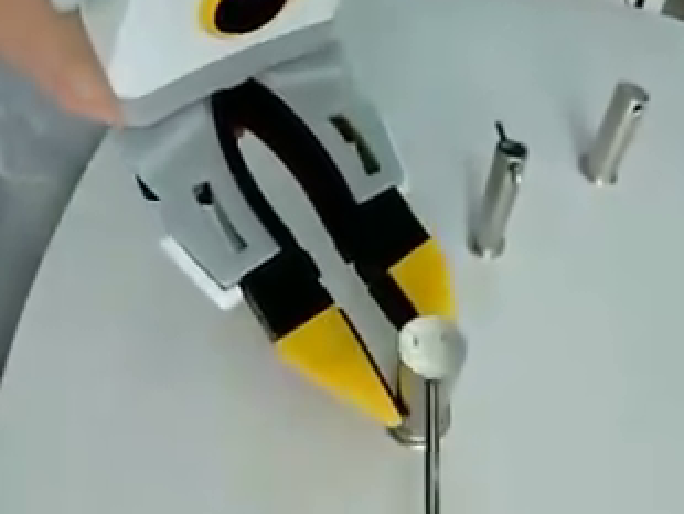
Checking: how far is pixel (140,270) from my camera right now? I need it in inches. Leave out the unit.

9.1

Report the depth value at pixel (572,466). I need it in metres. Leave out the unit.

0.155

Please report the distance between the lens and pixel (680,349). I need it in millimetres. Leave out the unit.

180

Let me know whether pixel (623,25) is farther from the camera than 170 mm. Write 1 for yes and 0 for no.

1

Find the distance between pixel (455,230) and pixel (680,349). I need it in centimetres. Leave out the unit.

13.0

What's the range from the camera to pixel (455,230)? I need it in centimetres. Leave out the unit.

23.1

